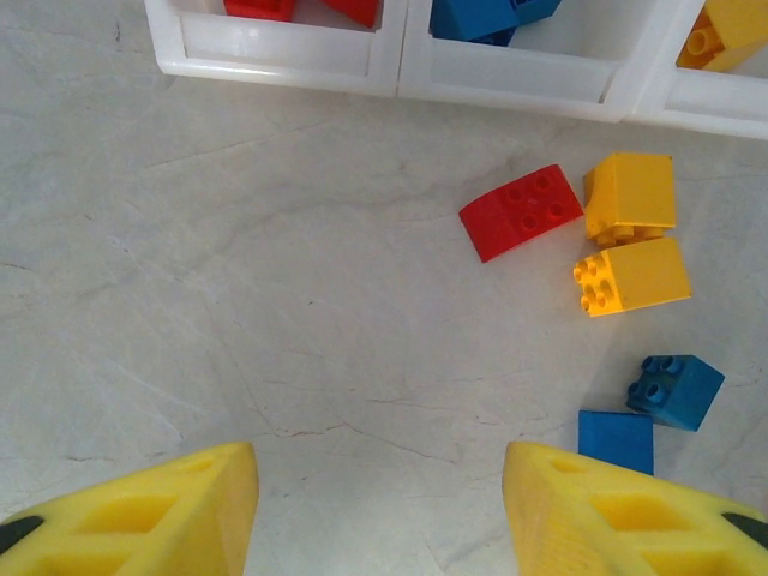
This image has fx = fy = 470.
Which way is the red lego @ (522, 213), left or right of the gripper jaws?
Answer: Right.
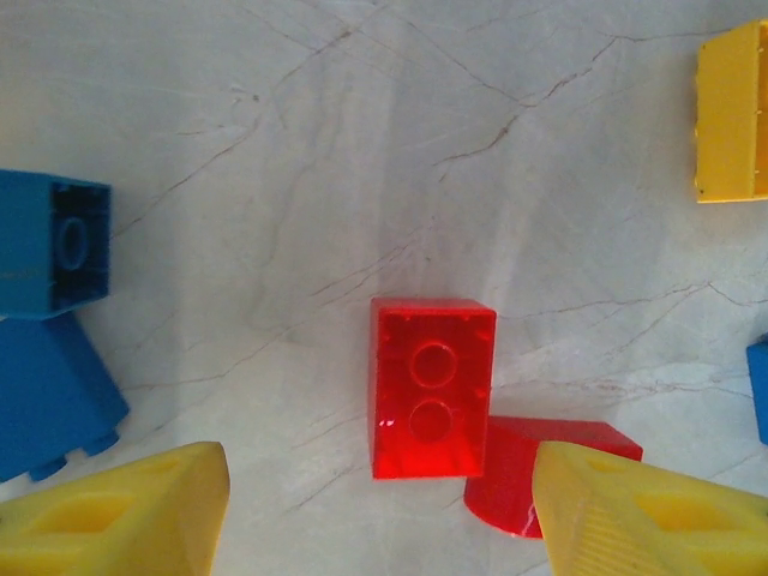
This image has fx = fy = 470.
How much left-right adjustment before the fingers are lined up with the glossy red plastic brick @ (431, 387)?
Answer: 0.014 meters right.
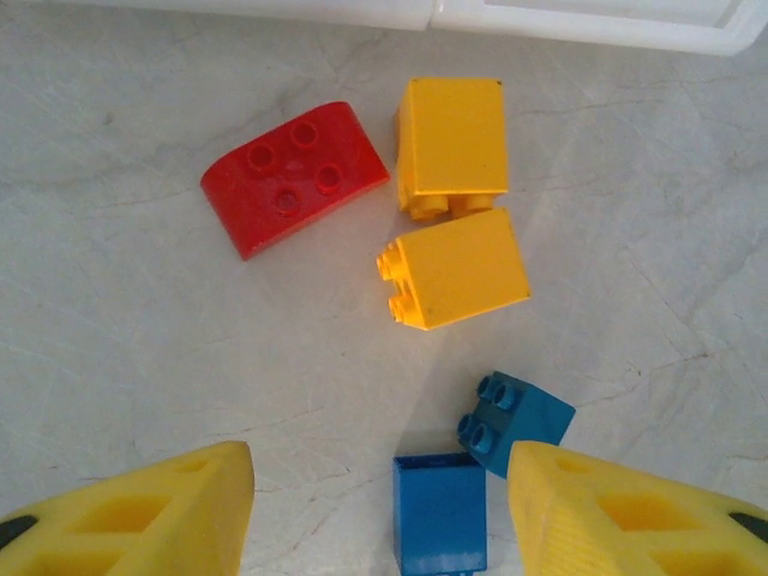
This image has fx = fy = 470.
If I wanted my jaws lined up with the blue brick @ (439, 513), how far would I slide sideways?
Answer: 0.022 meters right.
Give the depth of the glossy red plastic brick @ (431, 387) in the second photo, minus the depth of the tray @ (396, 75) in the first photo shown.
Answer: -0.105 meters.
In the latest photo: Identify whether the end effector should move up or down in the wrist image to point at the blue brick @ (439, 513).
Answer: Down.
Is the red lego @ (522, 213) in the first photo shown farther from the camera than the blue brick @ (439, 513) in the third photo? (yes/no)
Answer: Yes.
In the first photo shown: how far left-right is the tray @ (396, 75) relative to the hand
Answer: 0.009 meters right.
